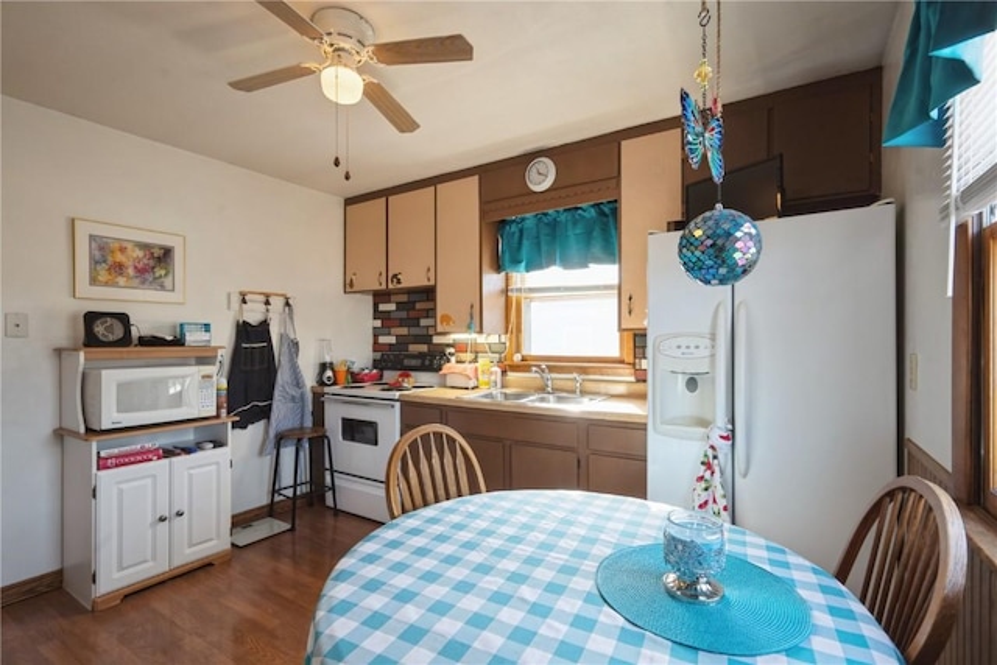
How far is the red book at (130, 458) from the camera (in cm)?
229.7
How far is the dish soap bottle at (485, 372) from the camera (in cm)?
333.6
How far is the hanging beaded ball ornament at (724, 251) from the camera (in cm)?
106.3
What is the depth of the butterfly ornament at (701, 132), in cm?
117.0
